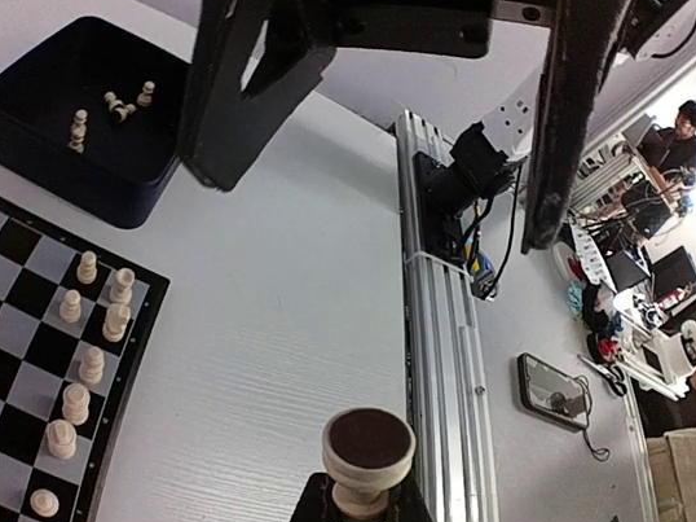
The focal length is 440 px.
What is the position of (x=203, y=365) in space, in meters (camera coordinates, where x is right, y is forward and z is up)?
(-0.113, 0.326, -0.082)

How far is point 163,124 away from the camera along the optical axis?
426 millimetres

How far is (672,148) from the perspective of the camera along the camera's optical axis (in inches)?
89.95

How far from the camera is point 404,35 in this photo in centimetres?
12.8

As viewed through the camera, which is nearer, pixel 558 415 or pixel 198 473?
pixel 198 473

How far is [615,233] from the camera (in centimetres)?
260.8

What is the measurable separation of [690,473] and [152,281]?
1.028m

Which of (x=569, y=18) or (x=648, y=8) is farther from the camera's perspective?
(x=648, y=8)

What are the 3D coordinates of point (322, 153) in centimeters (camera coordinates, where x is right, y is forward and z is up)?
(-3.3, 56.0, 13.9)

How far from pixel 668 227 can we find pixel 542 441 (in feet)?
9.241

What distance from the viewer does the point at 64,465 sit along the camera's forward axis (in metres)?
0.216

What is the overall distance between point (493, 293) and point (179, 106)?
0.468 m

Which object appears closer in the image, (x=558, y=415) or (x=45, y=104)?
(x=45, y=104)

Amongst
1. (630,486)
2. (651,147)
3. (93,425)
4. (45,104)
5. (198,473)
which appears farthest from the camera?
(651,147)

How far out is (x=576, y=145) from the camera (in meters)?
0.065

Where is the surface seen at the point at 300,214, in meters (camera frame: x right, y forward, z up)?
(-0.052, 0.478, 0.051)

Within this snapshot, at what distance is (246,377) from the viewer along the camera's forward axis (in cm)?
34.3

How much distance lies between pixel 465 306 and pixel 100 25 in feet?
1.775

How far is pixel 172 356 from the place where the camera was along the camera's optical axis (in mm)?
315

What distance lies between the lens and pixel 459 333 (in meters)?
0.507

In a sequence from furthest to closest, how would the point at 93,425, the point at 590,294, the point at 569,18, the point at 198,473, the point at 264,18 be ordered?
1. the point at 590,294
2. the point at 198,473
3. the point at 93,425
4. the point at 264,18
5. the point at 569,18

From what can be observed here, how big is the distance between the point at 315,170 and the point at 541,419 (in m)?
0.431

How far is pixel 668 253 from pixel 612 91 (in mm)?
4013
